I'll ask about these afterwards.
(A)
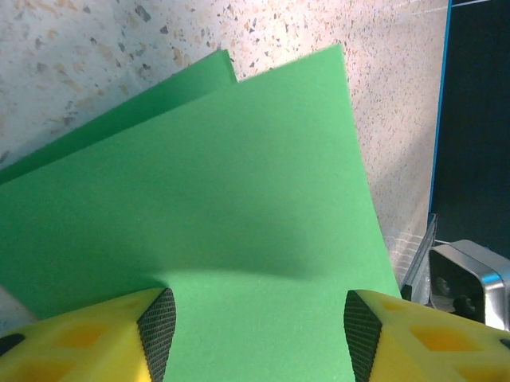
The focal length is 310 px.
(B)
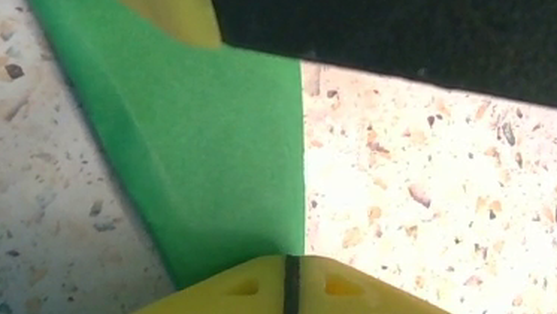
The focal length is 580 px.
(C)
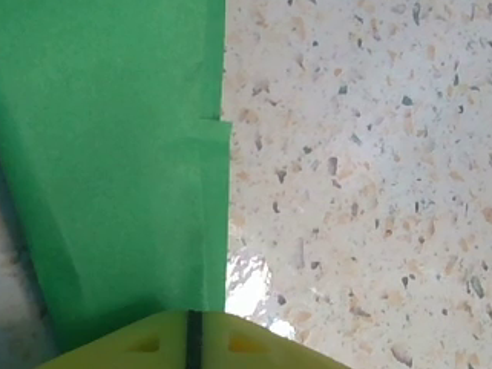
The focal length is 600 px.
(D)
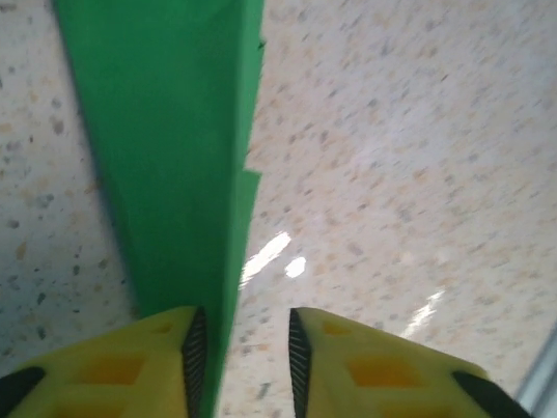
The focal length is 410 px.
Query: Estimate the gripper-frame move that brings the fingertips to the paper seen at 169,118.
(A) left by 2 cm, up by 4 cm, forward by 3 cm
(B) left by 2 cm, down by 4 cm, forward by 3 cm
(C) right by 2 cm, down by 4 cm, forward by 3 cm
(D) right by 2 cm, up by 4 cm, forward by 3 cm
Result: (A) left by 2 cm, up by 4 cm, forward by 3 cm
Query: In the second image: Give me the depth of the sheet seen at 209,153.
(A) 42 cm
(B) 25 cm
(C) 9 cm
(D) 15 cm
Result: (C) 9 cm
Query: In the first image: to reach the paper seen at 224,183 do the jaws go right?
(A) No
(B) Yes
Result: (A) No
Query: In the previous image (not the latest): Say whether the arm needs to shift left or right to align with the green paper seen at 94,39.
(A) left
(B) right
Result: (A) left
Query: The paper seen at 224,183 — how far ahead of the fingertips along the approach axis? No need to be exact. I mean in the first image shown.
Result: 2 cm
